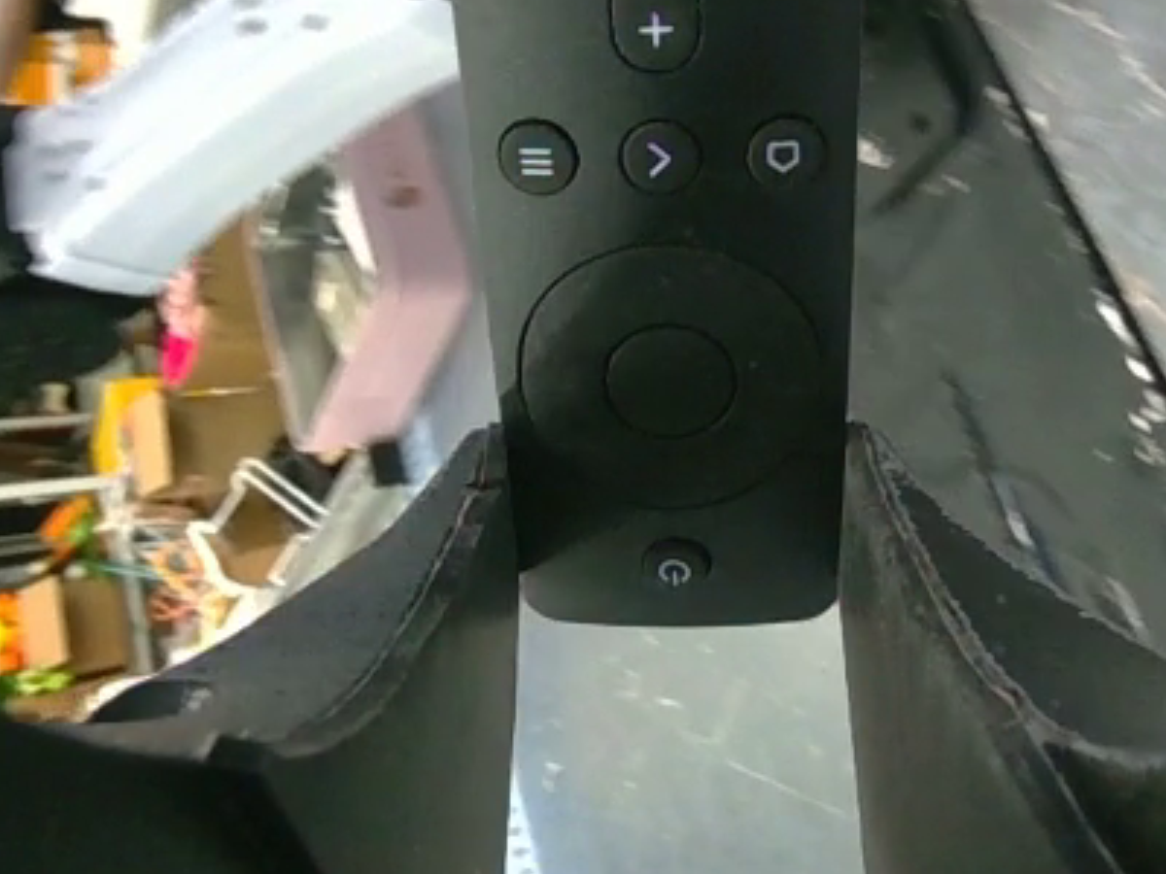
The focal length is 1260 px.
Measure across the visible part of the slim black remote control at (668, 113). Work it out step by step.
Actual size ≈ 3.8 cm
Edge pixels: (467, 113), (855, 113)
Size in the image = 855 − 467 = 388 px
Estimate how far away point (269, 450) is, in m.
2.868
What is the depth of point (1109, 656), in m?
0.080
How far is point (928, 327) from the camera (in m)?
0.403
